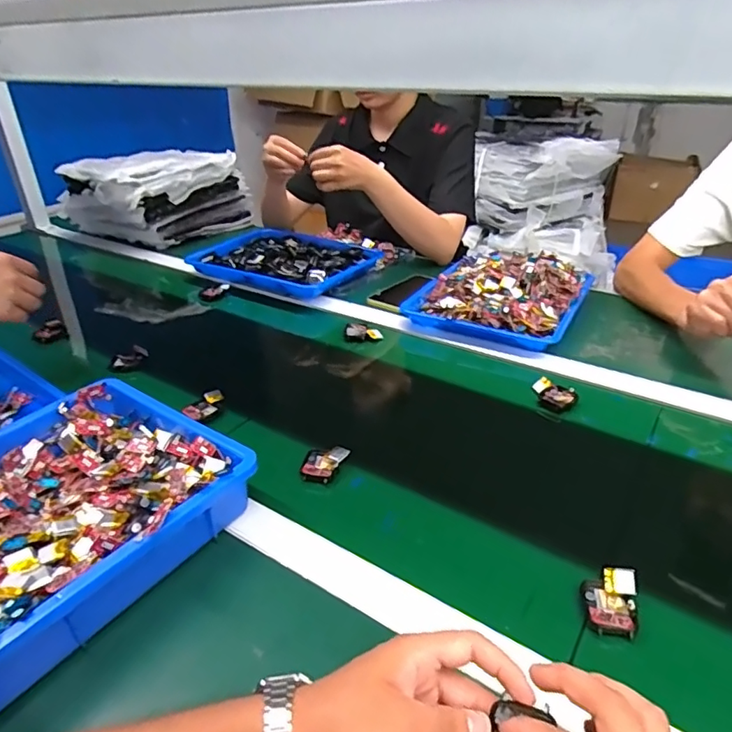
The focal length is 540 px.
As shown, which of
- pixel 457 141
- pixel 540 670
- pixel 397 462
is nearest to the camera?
pixel 540 670

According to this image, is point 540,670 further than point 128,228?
No

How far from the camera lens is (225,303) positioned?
0.96 m

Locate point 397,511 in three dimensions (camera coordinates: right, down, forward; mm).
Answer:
(31, 140, 521)

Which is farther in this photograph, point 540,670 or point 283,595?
point 283,595

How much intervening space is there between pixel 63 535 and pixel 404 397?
1.01 metres

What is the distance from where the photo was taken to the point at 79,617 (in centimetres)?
37.8

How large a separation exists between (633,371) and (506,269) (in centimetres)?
26.1

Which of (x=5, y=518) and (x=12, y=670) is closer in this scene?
(x=12, y=670)

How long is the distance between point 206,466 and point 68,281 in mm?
1081

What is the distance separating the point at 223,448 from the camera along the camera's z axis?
507 mm

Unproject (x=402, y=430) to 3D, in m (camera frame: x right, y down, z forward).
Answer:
(0.095, 0.167, 1.404)

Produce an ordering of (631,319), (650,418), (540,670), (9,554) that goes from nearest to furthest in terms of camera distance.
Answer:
(540,670), (9,554), (650,418), (631,319)

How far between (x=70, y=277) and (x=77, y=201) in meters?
0.27

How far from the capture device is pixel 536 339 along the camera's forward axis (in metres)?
0.76

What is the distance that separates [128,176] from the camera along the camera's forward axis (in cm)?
108.1

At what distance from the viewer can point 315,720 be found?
29.0cm

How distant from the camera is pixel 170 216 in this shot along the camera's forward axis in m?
1.15

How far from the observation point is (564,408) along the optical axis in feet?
2.14

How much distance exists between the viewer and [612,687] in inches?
11.23

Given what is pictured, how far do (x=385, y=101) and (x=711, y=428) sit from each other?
81.7 cm

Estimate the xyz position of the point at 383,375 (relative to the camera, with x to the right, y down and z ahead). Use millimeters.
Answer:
(43, 24, 1363)

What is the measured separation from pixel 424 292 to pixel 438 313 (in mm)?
72
